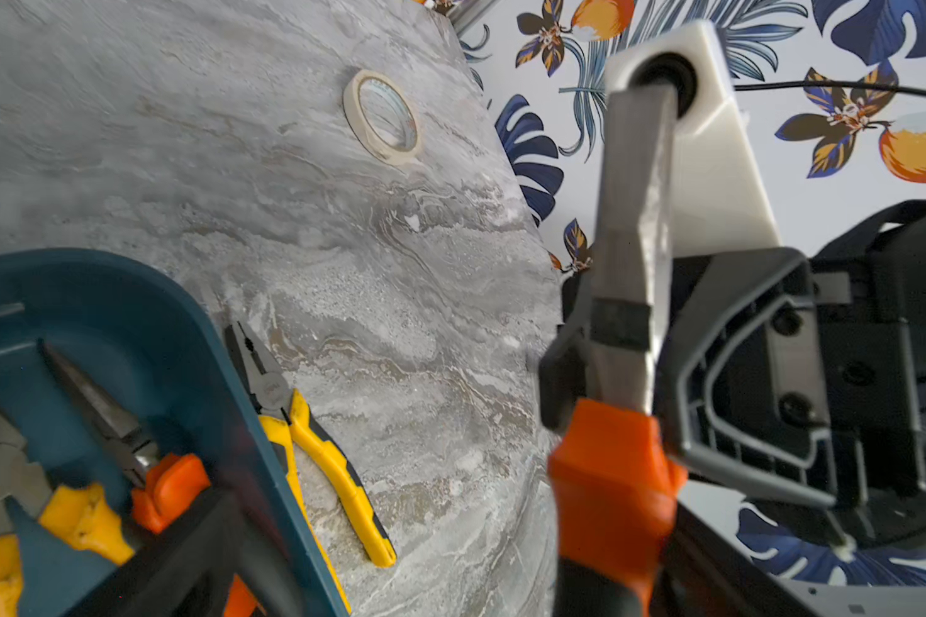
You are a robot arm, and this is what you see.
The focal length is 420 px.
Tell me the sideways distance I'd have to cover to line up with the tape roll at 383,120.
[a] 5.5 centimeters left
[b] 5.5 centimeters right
a
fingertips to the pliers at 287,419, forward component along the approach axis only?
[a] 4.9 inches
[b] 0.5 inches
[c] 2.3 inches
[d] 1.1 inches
a
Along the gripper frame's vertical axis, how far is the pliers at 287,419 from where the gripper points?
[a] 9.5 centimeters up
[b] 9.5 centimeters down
b
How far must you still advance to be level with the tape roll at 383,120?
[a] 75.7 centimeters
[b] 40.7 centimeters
b
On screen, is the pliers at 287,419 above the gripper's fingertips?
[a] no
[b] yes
b
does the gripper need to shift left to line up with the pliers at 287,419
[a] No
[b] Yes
b
